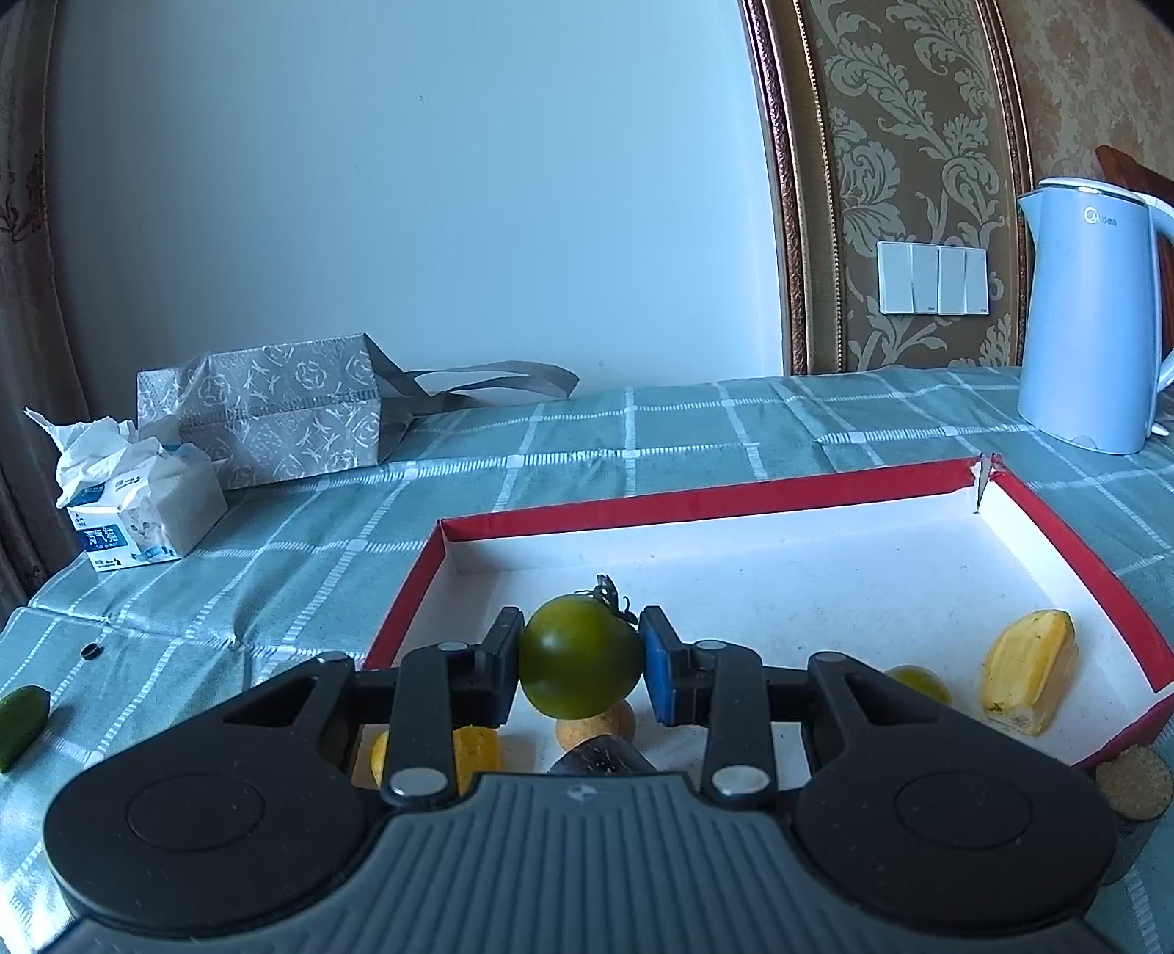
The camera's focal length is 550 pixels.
<question>When the green tomato at (x=580, y=657) is moved over to the grey patterned bag at (x=275, y=412), does it end up farther from the camera or closer to it?</question>
<answer>farther</answer>
<question>In the picture, would the grey patterned bag at (x=275, y=412) be moved right or left to get to the green tomato at (x=580, y=657)?</question>
<answer>right</answer>
<question>I need the image direction: is the grey patterned bag at (x=275, y=412) up or down from the green tomato at (x=580, y=657) in this shot?</question>
<answer>up</answer>
<question>The green tomato at (x=580, y=657) wider than 1.4 centimeters? (yes/no)</question>
<answer>yes</answer>
